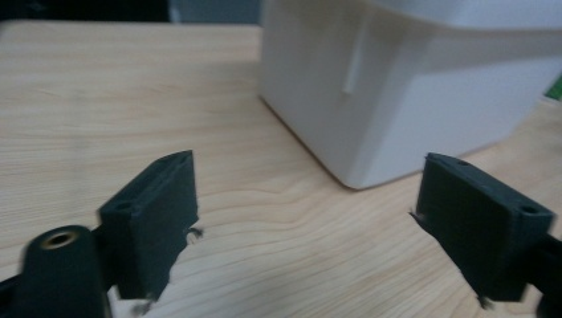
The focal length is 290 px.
Of the spot at pixel (241,107) and the spot at pixel (427,105), the camera is closer to the spot at pixel (427,105).
The range from the camera to the spot at pixel (298,60) is 8 in.
The z-distance from the camera to the spot at pixel (273,194) is 8 in.
The depth of the spot at pixel (300,125) exceeds that of the spot at pixel (496,265) by 7 in.
In camera coordinates, the spot at pixel (183,105) has a depth of 10 in.
The distance from the spot at pixel (183,105) to the spot at pixel (298,60) is 5 in.
